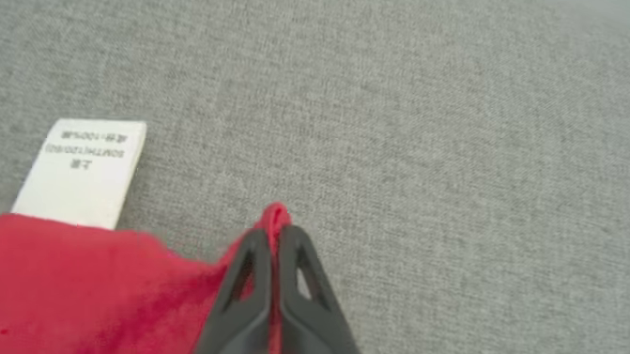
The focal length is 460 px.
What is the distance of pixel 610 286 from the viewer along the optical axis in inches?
6.48

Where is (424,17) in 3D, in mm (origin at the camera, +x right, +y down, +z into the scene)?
(42, -61, 189)

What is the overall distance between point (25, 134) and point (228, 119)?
0.186 feet

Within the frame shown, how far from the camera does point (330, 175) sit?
0.144 metres

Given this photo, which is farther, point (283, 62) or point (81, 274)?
point (283, 62)

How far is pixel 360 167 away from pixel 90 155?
3.14 inches

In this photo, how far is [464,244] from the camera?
151 millimetres

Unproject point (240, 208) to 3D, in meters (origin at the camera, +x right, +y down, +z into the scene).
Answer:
(-0.021, 0.009, 0.130)

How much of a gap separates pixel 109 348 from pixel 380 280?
0.076 m

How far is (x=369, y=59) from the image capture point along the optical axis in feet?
0.557

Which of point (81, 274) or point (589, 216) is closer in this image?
point (81, 274)

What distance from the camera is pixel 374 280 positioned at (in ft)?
0.445

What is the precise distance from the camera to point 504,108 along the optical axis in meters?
0.181

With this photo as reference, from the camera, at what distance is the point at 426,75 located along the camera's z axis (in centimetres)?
17.5

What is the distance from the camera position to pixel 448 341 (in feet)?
0.447

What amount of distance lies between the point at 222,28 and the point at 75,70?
0.049 meters

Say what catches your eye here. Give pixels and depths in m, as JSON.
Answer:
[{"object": "label", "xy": [83, 171], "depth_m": 0.115}]

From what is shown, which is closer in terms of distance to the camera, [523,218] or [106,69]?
[106,69]
